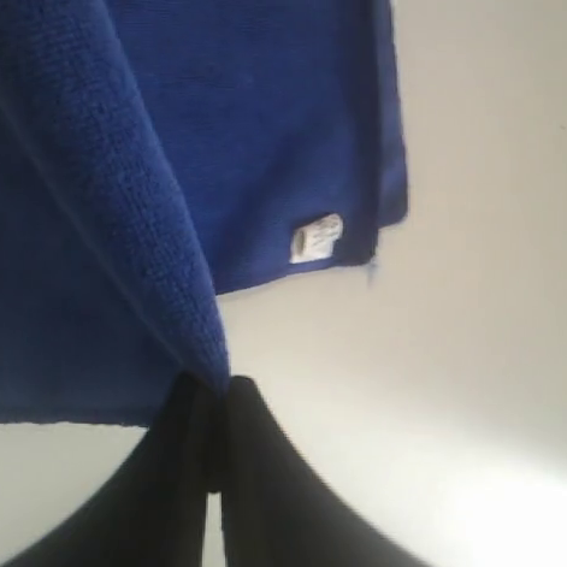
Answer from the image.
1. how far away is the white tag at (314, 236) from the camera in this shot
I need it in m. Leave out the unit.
0.278
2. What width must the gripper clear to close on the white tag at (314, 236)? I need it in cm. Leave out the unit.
1.8
